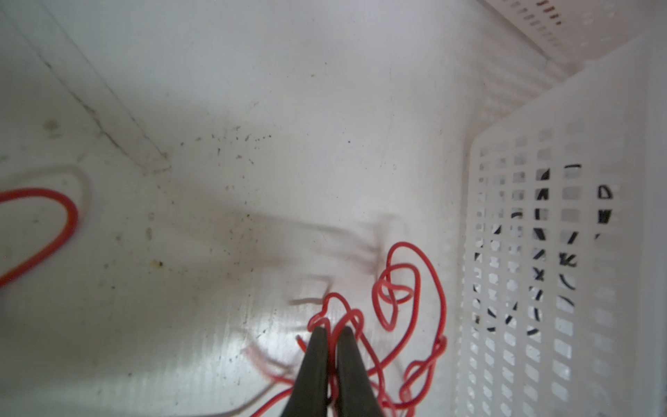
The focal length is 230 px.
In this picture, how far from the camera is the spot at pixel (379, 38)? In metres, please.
Maybe 0.15 metres.
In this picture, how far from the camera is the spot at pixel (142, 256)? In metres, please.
Maybe 0.10 metres.
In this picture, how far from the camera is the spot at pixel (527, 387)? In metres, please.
Maybe 0.14 metres.
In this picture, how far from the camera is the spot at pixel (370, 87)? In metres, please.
Maybe 0.15 metres.
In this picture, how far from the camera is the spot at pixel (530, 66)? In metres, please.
Maybe 0.23 metres.
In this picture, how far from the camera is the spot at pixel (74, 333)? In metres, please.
Maybe 0.09 metres.
